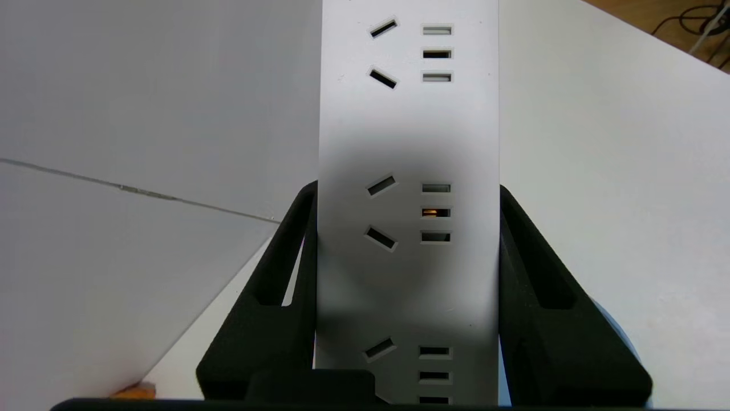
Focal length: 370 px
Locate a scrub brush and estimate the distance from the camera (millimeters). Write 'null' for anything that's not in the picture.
null

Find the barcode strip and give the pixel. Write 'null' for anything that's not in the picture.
null

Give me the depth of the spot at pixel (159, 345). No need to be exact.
499mm

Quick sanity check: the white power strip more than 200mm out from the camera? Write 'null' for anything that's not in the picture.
No

